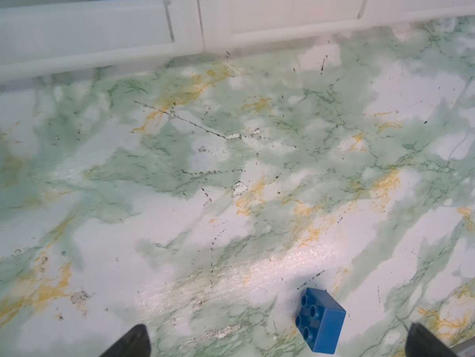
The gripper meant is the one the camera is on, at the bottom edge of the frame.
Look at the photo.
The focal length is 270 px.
From the end effector fingertips to the blue lego located at column 319, row 320 it is 0.11 m.
